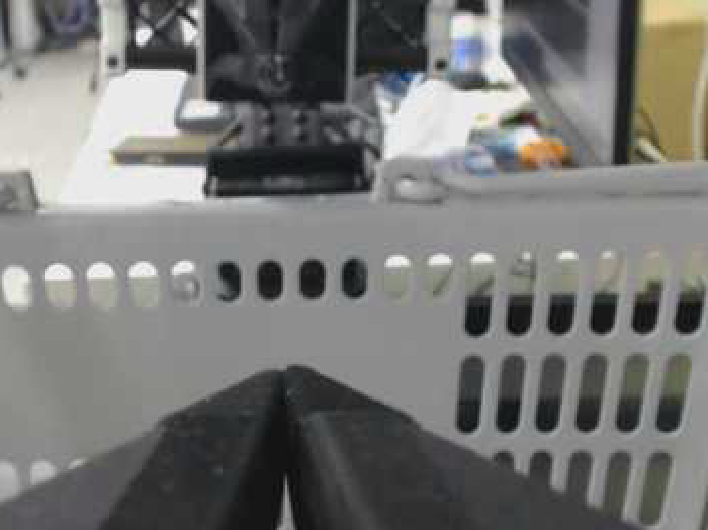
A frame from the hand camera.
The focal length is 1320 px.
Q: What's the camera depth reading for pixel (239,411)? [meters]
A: approx. 0.137 m
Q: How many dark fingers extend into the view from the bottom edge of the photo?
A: Two dark fingers extend into the view from the bottom edge.
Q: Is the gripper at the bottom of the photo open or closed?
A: It appears closed.
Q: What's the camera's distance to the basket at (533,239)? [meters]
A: approx. 0.432 m
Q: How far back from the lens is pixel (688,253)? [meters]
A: approx. 0.441 m
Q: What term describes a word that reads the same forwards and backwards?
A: Such a word is called a palindrome.
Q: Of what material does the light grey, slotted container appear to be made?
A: Rigid plastic
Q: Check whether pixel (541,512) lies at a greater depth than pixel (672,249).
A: no
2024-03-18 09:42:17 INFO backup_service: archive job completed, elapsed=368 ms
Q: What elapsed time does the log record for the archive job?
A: The log records an elapsed time of 368 ms.
